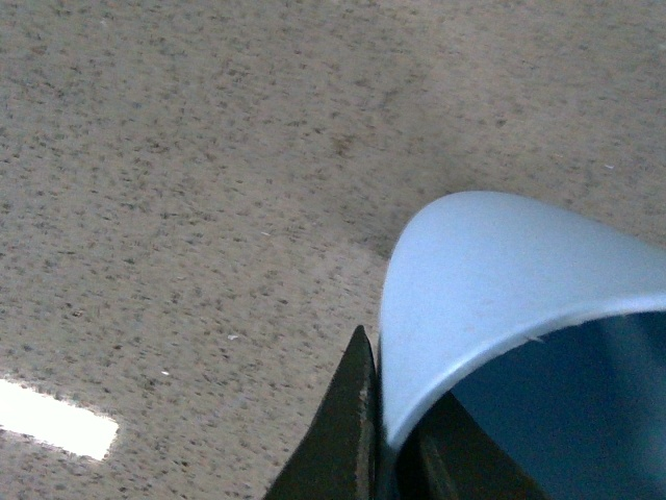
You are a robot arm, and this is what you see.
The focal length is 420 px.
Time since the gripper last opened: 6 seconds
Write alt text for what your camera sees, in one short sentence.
Dark gripper fingers at the rim of a light blue, cup-like object above a speckled grey-brown surface.
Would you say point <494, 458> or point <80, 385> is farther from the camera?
Point <80, 385> is deeper.
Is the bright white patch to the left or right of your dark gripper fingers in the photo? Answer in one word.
Left
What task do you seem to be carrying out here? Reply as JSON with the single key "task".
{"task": "grasping a cup-like object by its rim"}
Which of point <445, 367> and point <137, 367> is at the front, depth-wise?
That would be point <445, 367>.
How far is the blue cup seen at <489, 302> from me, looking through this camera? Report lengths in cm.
Looks like 6.8 cm.
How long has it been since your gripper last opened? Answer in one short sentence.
It has been 6 seconds since my gripper last opened.
